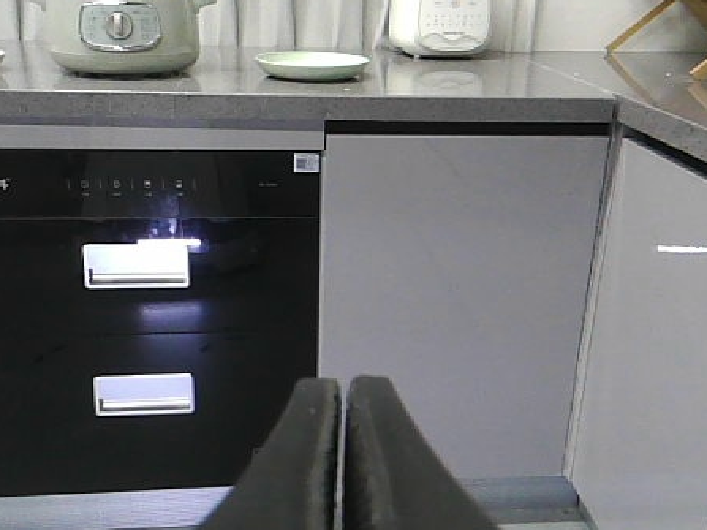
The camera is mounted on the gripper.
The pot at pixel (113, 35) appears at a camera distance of 118 centimeters.
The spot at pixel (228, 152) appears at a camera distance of 120 centimeters.
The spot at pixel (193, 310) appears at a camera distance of 129 centimeters.
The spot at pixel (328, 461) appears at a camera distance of 9 centimeters.
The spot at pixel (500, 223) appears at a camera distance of 128 centimeters.
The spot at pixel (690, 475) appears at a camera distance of 104 centimeters.
